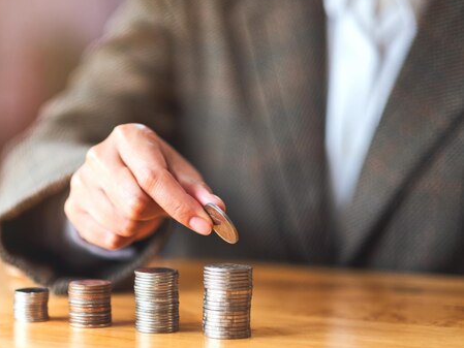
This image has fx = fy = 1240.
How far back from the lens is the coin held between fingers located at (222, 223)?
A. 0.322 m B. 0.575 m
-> B.
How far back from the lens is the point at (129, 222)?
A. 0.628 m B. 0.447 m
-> A.
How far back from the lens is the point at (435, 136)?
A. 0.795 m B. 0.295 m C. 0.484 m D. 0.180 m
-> A.
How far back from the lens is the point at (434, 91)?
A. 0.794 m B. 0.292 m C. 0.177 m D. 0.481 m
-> A.
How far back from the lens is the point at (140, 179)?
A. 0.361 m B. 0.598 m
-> B.
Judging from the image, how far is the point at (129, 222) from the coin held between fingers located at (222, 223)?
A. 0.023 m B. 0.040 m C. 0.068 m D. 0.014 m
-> C.
